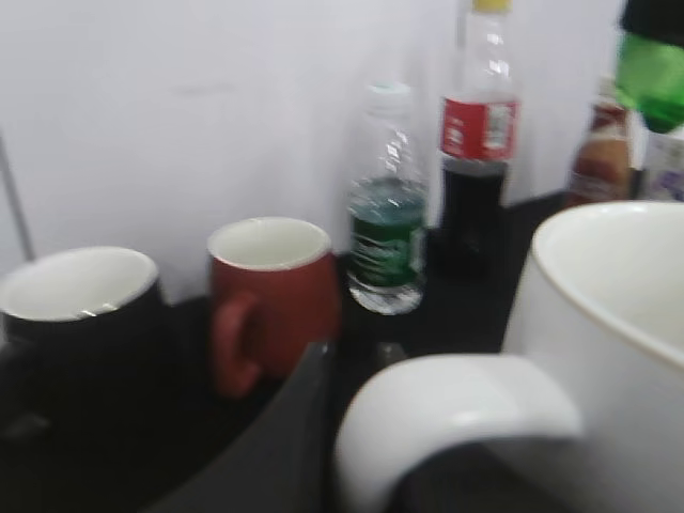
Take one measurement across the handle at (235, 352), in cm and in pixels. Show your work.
True size ≈ 5.8 cm
Edge pixels: (233, 295), (238, 398)
Size in the image = √((238 − 233)² + (398 − 295)²) = 103 px
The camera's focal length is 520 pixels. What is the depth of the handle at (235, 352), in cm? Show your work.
Distance = focal length × true size / size in the image = 520 × 5.8 / 103 = 29.3 cm
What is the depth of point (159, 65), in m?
0.364
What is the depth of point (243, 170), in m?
0.425
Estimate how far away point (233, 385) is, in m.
0.292
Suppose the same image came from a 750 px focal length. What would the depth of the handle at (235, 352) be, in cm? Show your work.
Distance = focal length × true size / size in the image = 750 × 5.8 / 103 = 42.2 cm
